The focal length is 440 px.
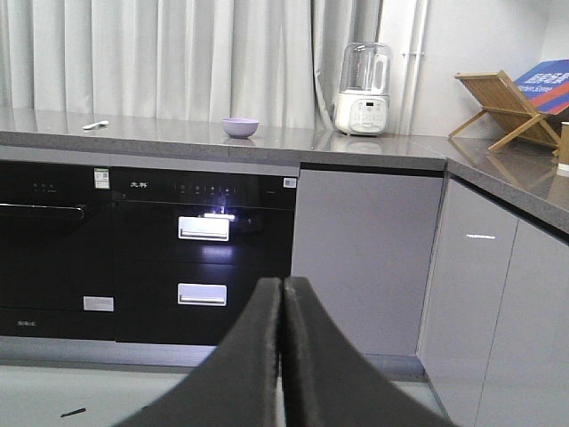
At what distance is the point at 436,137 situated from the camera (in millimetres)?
1948

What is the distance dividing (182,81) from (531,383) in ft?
5.490

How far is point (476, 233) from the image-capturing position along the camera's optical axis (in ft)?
3.924

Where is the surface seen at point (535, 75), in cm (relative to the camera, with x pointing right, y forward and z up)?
(103.0, 184.5, 51.1)

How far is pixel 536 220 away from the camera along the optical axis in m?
0.969

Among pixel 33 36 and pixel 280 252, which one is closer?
pixel 280 252

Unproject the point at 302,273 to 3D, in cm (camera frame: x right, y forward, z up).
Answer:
(6.1, 151.1, -25.2)

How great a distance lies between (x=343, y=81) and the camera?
6.371 ft

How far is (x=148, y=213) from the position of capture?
1.441m

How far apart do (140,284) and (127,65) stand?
3.206 feet

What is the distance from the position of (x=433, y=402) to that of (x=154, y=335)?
988 mm

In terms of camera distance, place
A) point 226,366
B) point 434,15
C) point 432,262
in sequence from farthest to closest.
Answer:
point 434,15 → point 432,262 → point 226,366

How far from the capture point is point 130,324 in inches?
61.23

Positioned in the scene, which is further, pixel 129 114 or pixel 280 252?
pixel 129 114

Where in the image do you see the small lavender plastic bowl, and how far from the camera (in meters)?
[240,126], 1.490 meters

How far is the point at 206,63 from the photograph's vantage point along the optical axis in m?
1.944

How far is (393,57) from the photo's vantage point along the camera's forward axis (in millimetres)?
1931

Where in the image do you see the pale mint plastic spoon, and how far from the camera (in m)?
(95, 124), 1.560 m

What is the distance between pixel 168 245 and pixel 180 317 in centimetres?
27.1
